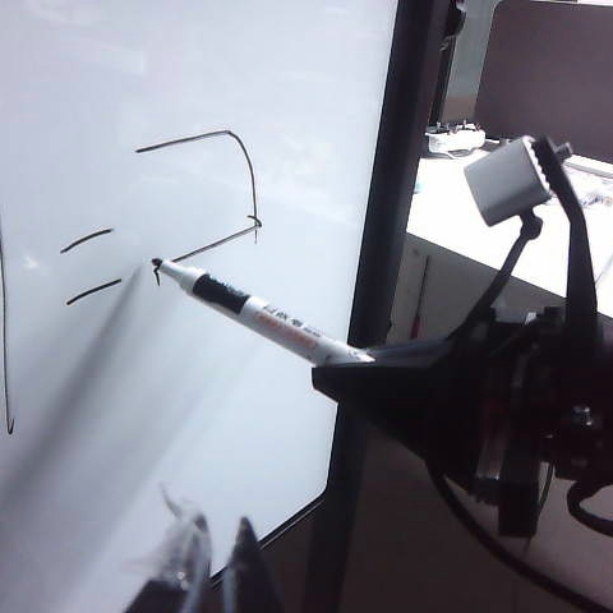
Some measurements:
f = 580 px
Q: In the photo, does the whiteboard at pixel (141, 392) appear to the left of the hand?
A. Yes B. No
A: A
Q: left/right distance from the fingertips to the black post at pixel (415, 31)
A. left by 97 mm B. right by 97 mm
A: B
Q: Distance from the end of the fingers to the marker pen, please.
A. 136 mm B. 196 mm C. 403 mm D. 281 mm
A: B
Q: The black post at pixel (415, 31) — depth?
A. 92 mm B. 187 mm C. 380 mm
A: C
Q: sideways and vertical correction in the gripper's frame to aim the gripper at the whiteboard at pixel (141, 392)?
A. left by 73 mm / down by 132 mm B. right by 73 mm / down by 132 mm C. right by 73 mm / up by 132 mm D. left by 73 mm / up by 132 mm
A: A
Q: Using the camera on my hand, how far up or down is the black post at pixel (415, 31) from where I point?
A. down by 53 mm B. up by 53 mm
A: B
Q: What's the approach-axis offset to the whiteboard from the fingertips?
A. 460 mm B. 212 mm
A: B
